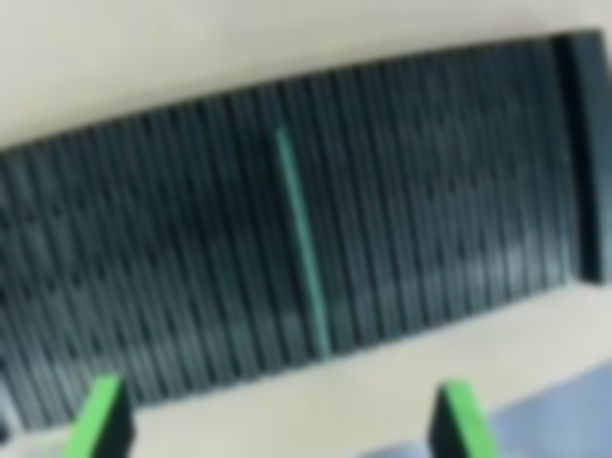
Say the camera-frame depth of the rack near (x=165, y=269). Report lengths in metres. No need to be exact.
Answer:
Roughly 0.32 m.
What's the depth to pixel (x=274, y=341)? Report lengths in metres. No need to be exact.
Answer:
I'd say 0.34 m.
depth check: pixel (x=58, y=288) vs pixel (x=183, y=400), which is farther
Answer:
Pixel (x=183, y=400) is the farther one.
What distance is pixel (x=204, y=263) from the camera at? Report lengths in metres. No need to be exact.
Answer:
Looks like 0.32 m.
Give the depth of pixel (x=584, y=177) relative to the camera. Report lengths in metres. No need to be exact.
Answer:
It's roughly 0.36 m from the lens.
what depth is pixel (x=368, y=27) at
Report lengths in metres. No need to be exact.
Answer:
0.34 m or so.
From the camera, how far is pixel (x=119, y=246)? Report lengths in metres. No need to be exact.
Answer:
0.31 m.
